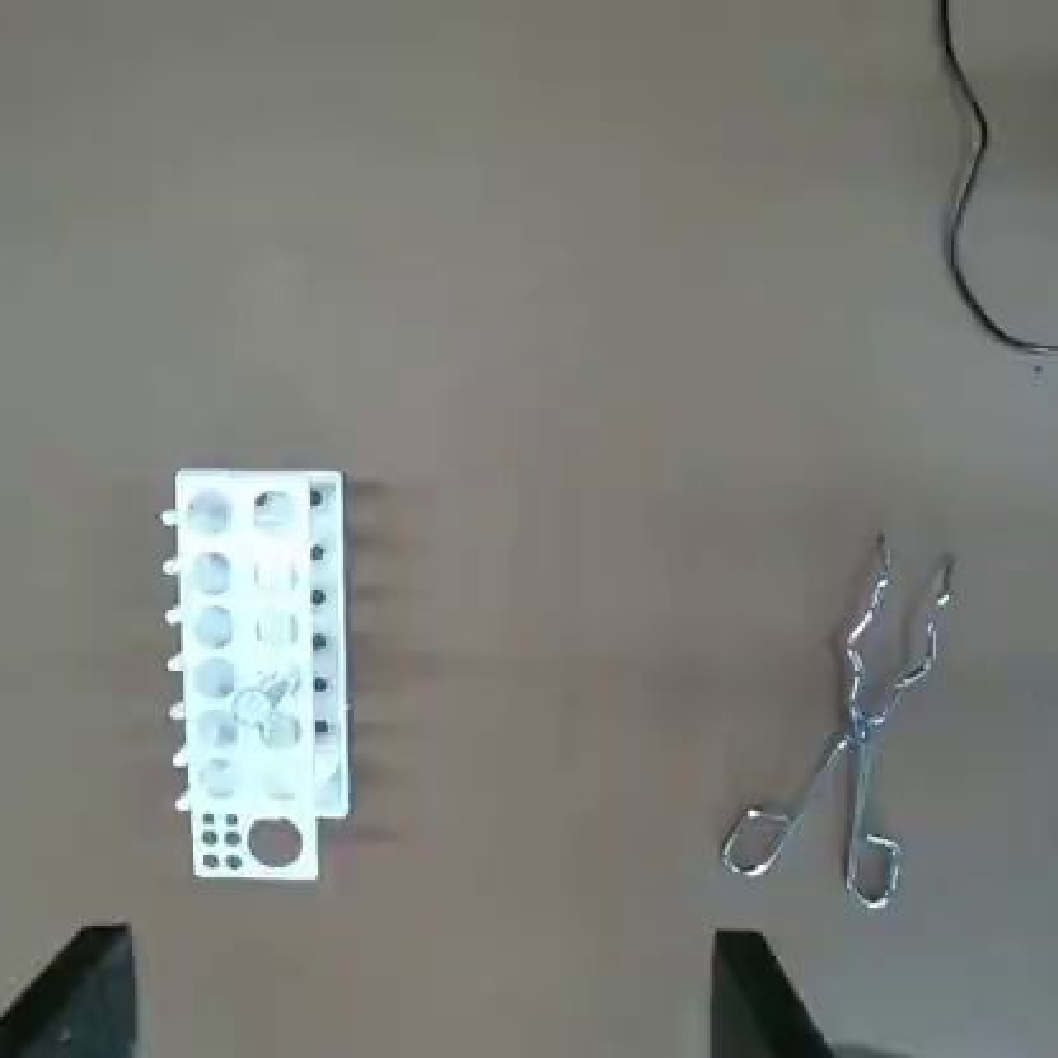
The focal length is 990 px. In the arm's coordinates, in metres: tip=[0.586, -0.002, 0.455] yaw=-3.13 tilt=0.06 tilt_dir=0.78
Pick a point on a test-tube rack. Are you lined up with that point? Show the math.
Test-tube rack: at (263, 672)
Spot straight below the gripper: (512, 583)
Offset right in the image ≈ -0.130 m
Offset up in the image ≈ -0.036 m
Image right, in the arm's axes = (cos(yaw), sin(yaw)) = (cos(-3.13), sin(-3.13)) = (-1.000, -0.012)
Image up, in the arm's axes = (-sin(yaw), cos(yaw)) = (0.012, -1.000)
Move = offset right × image right + offset up × image up = -0.130 × (-1.000, -0.012) + (-0.036) × (0.012, -1.000) = (0.130, 0.038) m
Goal = tip + move = (0.586, -0.002) + (0.130, 0.038) = (0.716, 0.036) m
Length of the move = √(0.130² + 0.038²) = 0.135 m
Lined up (within 0.02 m)? 0.135 ≥ 0.02, so no
